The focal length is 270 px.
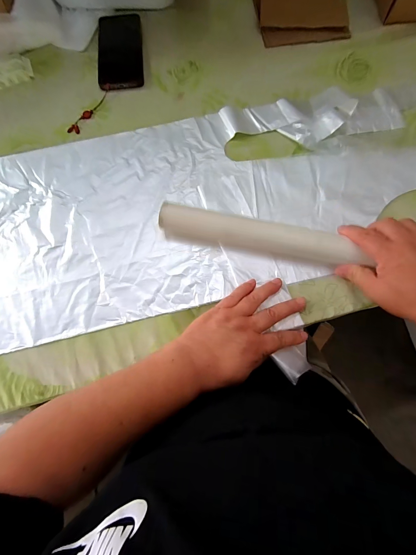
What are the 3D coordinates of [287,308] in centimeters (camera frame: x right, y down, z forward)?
(10.3, 4.0, 35.4)

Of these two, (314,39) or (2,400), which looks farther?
(314,39)

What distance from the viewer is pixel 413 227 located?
32.7 cm

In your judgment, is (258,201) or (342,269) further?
(258,201)

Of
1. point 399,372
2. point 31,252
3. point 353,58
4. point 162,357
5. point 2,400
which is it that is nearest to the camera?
point 162,357

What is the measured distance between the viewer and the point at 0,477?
0.736 ft

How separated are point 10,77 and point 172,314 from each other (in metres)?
0.486

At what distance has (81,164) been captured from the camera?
1.434 ft

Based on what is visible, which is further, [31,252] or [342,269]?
[31,252]

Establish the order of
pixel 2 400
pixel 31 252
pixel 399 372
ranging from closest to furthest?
pixel 2 400 < pixel 31 252 < pixel 399 372

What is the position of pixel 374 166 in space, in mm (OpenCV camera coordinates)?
(253, -168, 413)

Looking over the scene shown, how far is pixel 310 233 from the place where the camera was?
351mm

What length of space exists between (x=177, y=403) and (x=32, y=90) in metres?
0.557

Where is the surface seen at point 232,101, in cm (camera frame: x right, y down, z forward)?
(4.2, -29.5, 45.7)

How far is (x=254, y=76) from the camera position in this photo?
1.544 feet

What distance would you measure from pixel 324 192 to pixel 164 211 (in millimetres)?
240

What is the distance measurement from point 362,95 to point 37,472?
0.643 meters

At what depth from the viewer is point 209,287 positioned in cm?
38.3

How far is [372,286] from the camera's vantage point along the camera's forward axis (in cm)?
32.6

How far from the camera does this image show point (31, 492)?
23.0 centimetres

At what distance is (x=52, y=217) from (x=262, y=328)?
0.352 m

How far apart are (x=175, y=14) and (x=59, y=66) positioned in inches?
9.23

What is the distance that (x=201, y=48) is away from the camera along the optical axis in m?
0.487
